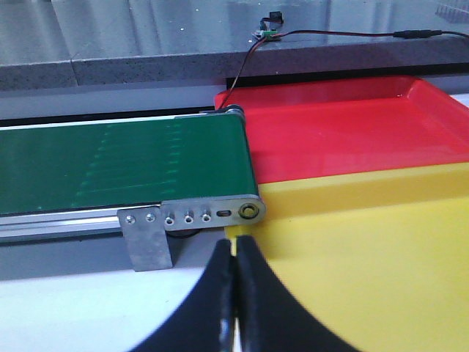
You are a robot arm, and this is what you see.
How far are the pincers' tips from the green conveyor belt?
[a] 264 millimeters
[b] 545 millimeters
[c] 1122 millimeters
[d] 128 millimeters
[a]
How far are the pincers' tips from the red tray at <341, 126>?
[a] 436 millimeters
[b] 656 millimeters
[a]
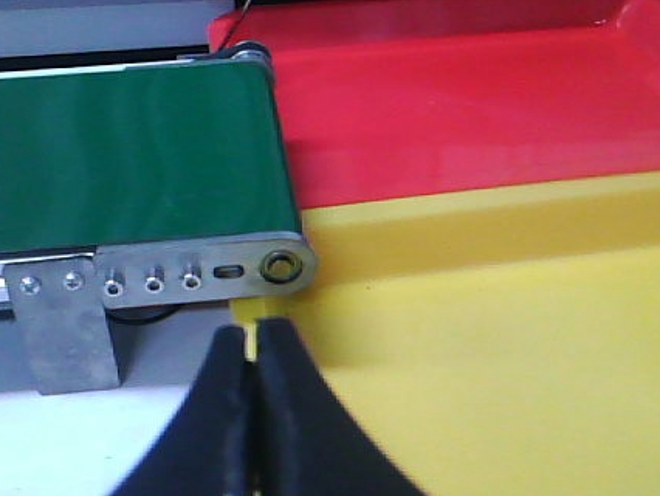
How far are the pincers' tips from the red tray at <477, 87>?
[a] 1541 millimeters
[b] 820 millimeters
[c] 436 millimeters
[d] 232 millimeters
[c]
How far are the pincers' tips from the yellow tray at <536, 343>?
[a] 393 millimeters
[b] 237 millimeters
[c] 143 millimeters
[b]
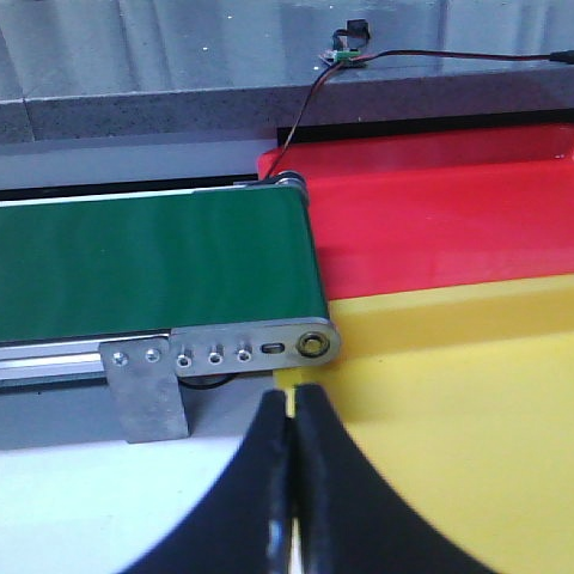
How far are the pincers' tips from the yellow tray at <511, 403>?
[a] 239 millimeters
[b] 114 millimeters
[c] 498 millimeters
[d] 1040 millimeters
[a]
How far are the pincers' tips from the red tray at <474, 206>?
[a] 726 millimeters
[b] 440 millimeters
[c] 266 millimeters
[b]
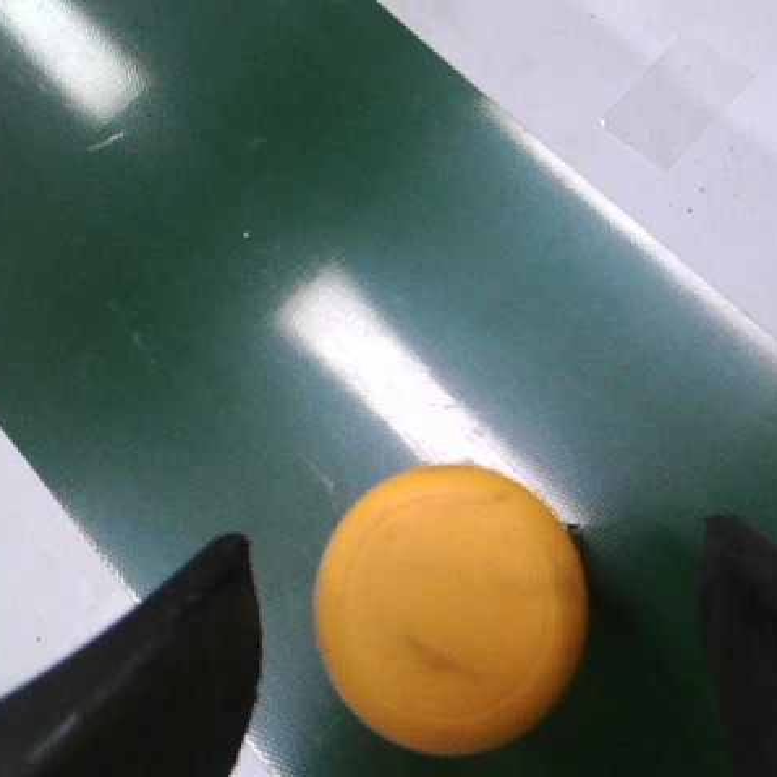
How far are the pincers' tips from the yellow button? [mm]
10 millimeters.
